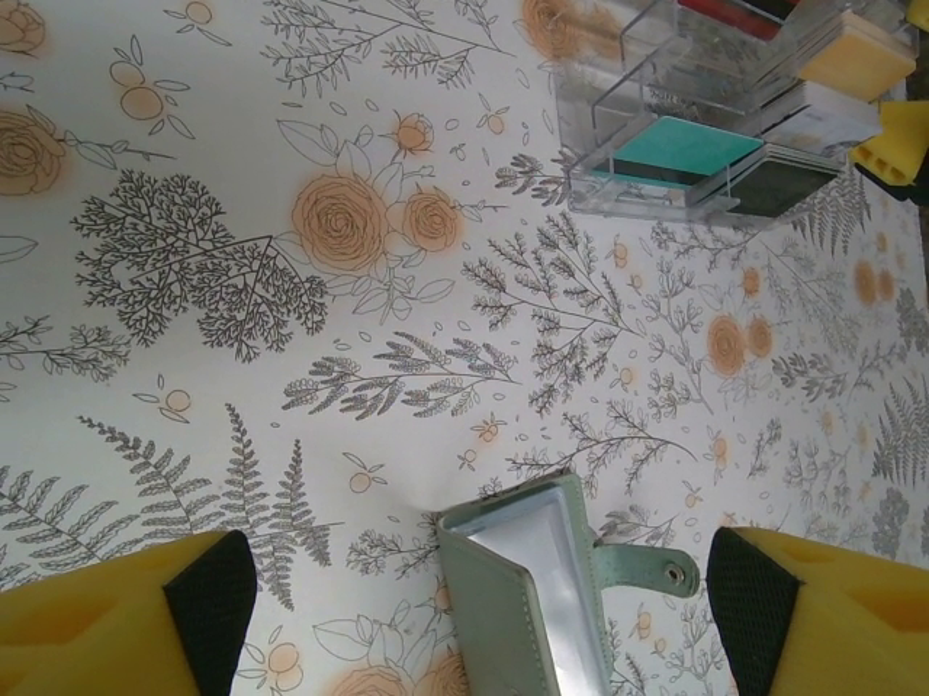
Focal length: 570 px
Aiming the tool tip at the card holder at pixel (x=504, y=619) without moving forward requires 0.4 in right and 4.0 in down.
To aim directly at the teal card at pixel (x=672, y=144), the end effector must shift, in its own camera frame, up.
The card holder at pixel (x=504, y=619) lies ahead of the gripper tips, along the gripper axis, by 2.7 in.
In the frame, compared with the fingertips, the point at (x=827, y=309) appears higher.
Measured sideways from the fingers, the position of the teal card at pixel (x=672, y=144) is 3.9 in right.
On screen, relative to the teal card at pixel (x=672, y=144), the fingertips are lower.
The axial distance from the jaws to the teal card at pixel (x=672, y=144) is 9.2 in.
